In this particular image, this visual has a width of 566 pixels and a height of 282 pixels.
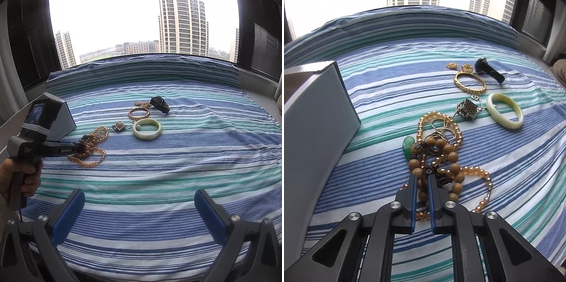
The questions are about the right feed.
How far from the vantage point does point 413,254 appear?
98 mm

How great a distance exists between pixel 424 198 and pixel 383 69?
26.3 centimetres

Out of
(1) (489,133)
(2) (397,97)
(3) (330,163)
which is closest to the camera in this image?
(3) (330,163)

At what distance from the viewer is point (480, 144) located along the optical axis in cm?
16.9

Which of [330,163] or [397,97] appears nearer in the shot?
[330,163]

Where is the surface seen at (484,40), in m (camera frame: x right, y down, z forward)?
(0.274, -0.460, 0.445)

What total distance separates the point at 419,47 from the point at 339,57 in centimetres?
25.8

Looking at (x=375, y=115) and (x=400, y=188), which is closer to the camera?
(x=400, y=188)

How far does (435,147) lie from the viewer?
6.21 inches

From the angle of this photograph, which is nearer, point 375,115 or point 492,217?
point 492,217

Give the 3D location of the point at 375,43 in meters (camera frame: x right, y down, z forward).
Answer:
(-0.165, -0.334, 0.352)

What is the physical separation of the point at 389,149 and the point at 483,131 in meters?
0.132

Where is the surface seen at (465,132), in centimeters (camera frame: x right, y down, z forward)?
(5.4, -1.1, 17.7)

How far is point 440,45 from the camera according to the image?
352mm

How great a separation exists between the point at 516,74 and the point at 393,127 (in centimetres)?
38.2

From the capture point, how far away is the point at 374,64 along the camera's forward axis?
0.874ft

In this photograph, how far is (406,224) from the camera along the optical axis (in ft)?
0.217

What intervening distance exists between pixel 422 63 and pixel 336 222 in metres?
0.324

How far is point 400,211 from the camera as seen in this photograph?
0.243 feet

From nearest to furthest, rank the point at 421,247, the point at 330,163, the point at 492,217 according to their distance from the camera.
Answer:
1. the point at 492,217
2. the point at 421,247
3. the point at 330,163

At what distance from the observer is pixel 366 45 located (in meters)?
0.345

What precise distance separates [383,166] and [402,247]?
0.304 feet

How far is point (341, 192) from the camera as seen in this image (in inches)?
4.93
